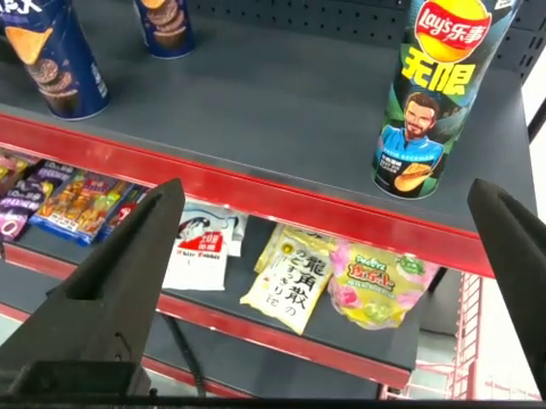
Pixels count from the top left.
- farther target (point (288,180), point (226,317)): point (226,317)
- distance from point (304,132) to point (320,130) (centimetres): 1.8
- point (455,89) distance from viewpoint (centimetres): 23.0
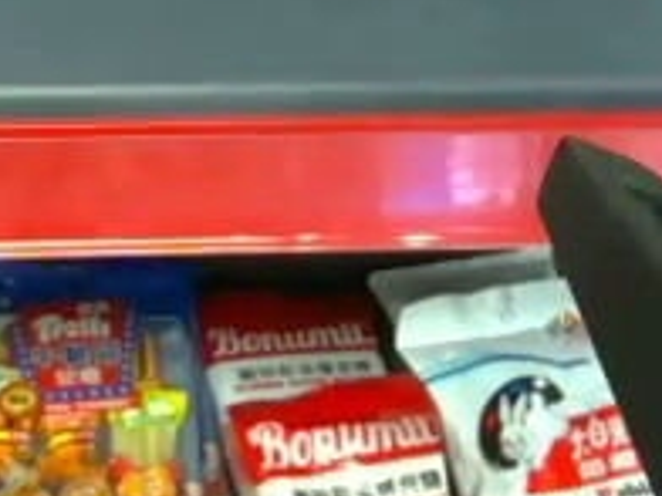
- farther target (point (15,480), point (32,234)): point (15,480)
- distance from point (32,234) to point (45,359) (centimetres): 41.7
- point (525,271) distance from viewpoint (centimetres): 79.5
